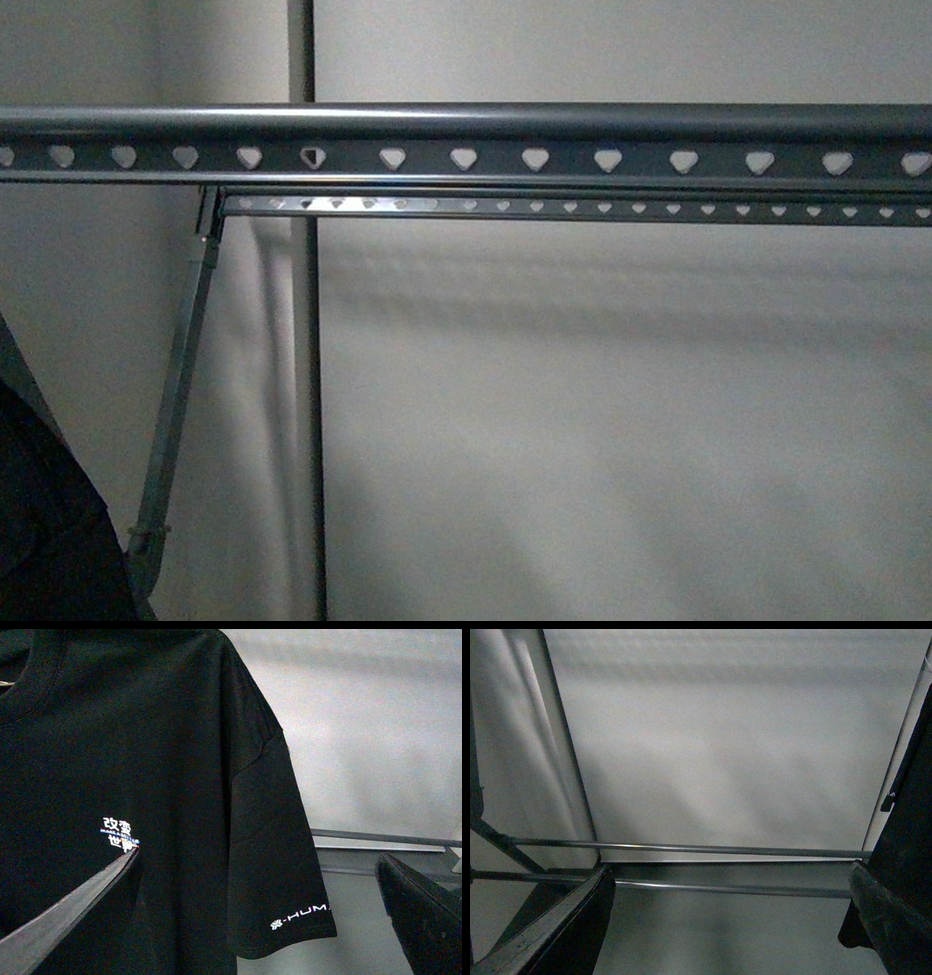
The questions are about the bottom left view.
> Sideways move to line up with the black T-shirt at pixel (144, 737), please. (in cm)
About 8.1 centimetres to the left, I think.
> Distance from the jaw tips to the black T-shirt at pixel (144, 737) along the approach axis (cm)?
Something like 16.0 centimetres.
